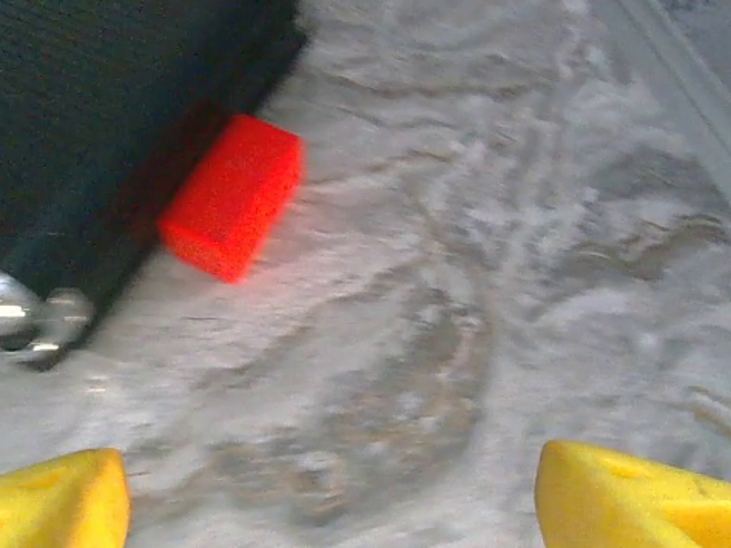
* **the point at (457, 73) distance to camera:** 30.3 cm.
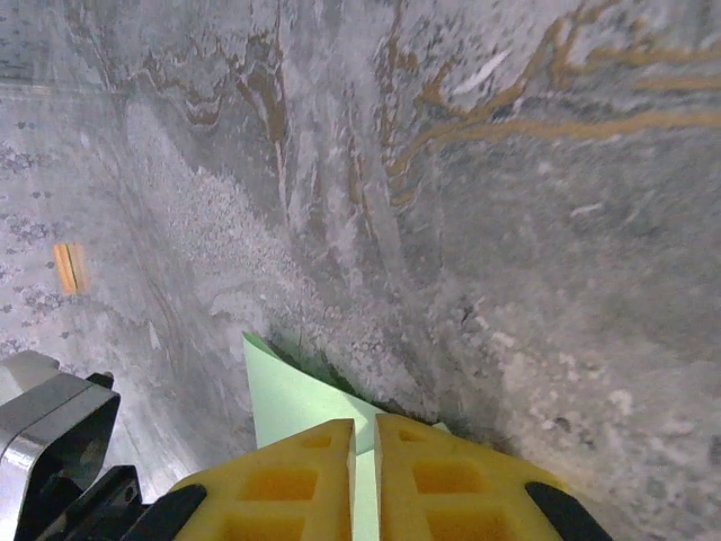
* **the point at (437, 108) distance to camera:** 7.4 cm.
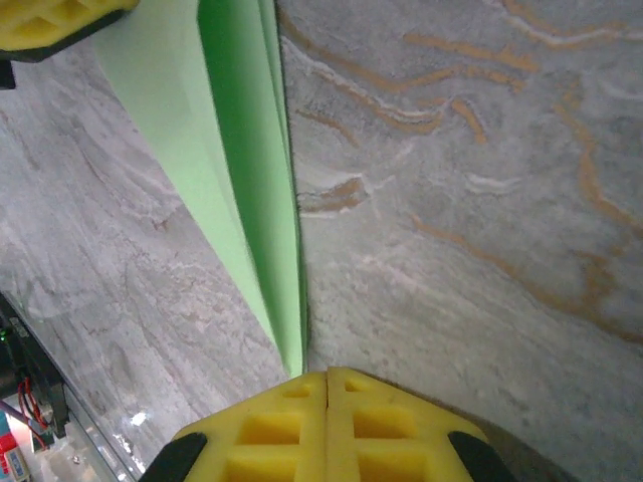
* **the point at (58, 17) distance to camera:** 10.8 cm.
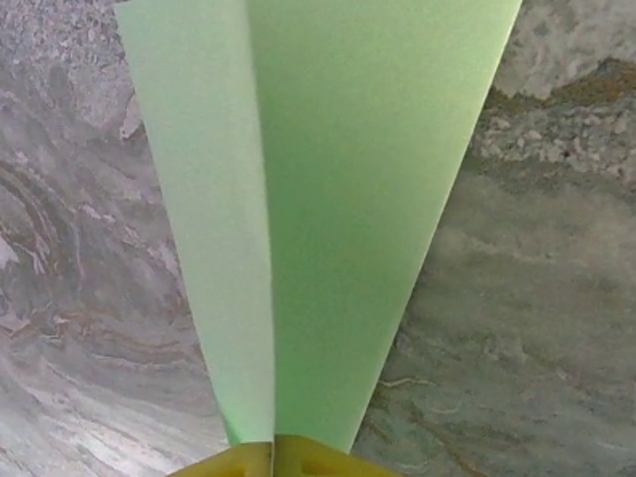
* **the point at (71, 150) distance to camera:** 16.6 cm.
